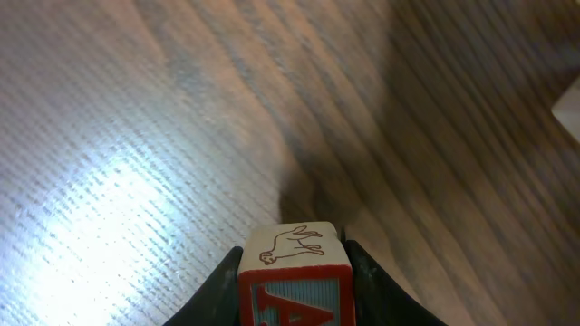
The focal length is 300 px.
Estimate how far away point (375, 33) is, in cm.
12.1
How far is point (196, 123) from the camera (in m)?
0.12
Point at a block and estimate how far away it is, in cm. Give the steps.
Pixel: (294, 270)
Endpoints: (237, 279), (351, 272)
Size in pixels = sqrt((351 - 237)^2 + (279 - 272)^2) = 114 px
True size ≈ 2.8 cm
Distance = focal length * true size / size in pixels = 300 * 2.8 / 114 = 7.4 cm
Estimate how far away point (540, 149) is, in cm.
13.8
